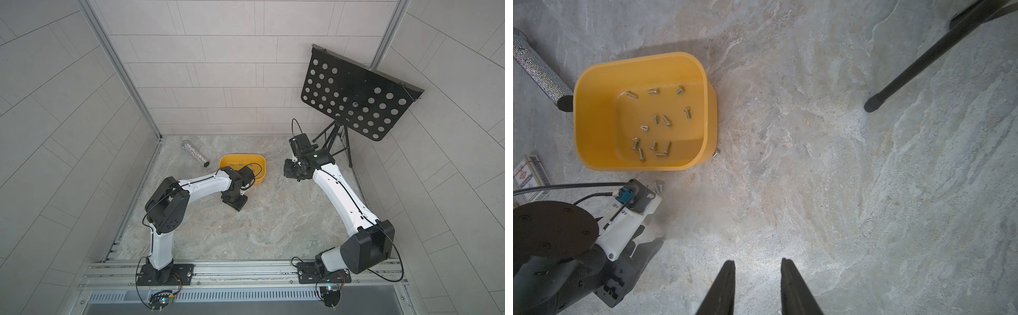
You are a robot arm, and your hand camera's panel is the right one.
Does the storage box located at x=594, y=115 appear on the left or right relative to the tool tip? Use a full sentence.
The lateral correction needed for the storage box located at x=594, y=115 is to the left.

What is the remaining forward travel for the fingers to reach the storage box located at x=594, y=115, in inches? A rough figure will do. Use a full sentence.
Only counting the approach direction, the storage box located at x=594, y=115 is forward of the fingertip plane by 11 in.

